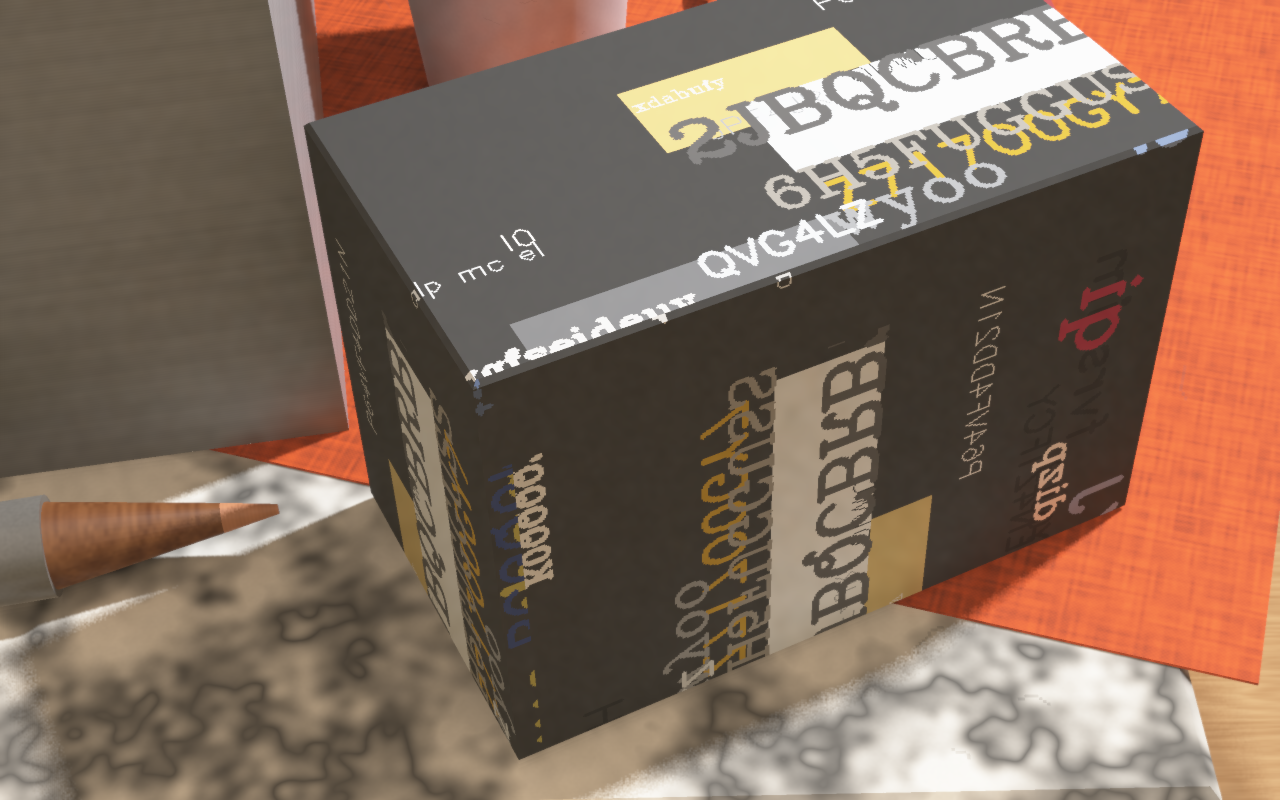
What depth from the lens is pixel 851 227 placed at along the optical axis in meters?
0.28

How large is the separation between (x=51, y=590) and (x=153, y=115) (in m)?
0.09

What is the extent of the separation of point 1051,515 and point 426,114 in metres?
0.13

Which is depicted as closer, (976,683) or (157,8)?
(157,8)

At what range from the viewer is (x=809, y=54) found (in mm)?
307

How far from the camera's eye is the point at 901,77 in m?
0.30

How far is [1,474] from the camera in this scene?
1.188 feet

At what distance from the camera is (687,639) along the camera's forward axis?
0.31m

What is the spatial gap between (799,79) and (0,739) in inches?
6.69

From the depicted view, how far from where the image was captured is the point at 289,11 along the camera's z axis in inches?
14.22

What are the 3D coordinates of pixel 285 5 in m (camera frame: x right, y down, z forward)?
(-0.065, -0.072, 0.350)

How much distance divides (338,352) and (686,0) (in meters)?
0.15

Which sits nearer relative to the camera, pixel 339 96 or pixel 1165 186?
pixel 1165 186

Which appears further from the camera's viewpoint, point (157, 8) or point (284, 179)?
point (284, 179)

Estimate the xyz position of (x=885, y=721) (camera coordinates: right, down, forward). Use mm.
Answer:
(40, 53, 317)

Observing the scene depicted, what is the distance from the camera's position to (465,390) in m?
0.26

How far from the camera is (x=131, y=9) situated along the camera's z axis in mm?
300
